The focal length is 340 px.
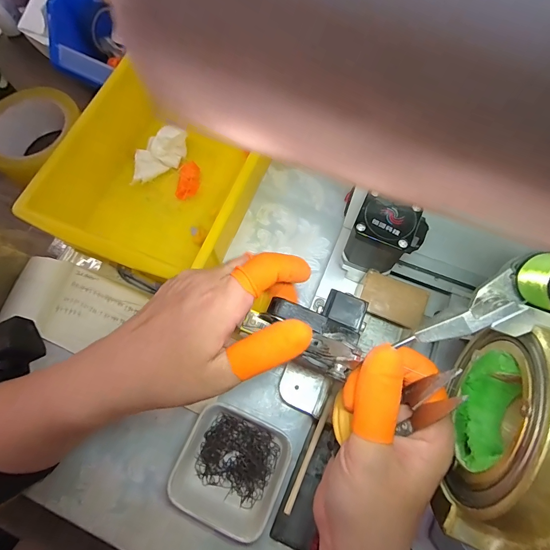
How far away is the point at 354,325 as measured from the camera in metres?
0.205

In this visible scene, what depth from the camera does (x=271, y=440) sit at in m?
0.289

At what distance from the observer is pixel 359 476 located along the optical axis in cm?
15.6

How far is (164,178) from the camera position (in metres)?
0.374

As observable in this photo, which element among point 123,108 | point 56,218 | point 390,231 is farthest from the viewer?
point 123,108

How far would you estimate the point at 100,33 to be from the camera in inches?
16.58

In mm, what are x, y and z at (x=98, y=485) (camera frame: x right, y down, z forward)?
(-149, 177, 290)

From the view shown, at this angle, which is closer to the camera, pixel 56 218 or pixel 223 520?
pixel 223 520

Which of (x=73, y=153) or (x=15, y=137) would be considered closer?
(x=73, y=153)

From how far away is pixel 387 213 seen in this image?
245mm

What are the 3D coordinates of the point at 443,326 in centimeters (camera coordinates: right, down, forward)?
(8.0, 2.4, 16.1)

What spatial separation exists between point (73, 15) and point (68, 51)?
0.038 metres

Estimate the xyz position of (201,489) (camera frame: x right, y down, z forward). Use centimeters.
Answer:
(-5.9, 17.3, 27.7)

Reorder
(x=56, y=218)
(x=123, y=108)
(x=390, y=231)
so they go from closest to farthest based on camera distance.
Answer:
(x=390, y=231), (x=56, y=218), (x=123, y=108)

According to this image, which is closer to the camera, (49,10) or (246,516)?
(246,516)

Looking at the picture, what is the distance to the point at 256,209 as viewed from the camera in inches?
14.62

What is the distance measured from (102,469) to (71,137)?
30.0 centimetres

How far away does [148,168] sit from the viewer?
1.228 ft

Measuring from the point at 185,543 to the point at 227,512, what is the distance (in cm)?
4.4

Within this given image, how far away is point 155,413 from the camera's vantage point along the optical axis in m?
0.304

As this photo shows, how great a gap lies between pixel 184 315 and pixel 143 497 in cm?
20.7

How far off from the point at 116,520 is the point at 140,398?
0.183 m

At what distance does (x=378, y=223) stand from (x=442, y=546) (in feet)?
0.834
